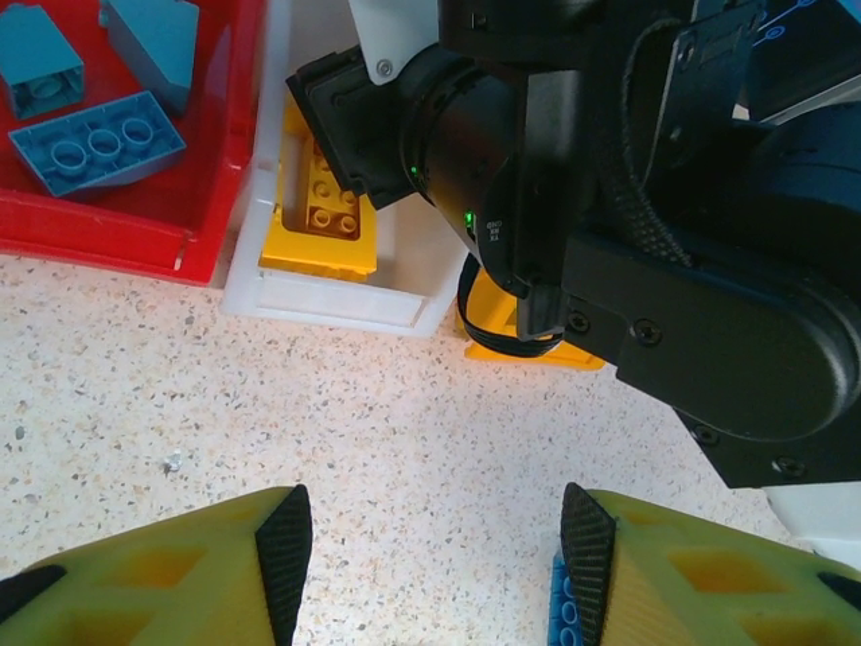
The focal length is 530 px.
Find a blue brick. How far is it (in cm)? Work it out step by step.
Pixel: (117, 141)
Endpoints: (88, 110), (110, 186)
Span in the image = √((110 − 88)² + (186 − 110)²) = 79 px
True span ≈ 3.6 cm
Depth = focal length × true span ÷ span in the image = 530 × 3.6 ÷ 79 = 24.2 cm
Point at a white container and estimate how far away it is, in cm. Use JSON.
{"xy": [405, 299], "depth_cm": 29.1}
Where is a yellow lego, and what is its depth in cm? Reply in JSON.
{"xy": [324, 238], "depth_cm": 28.1}
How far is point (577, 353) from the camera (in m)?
0.36
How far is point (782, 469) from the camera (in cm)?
11.4
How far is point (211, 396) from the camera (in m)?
0.27
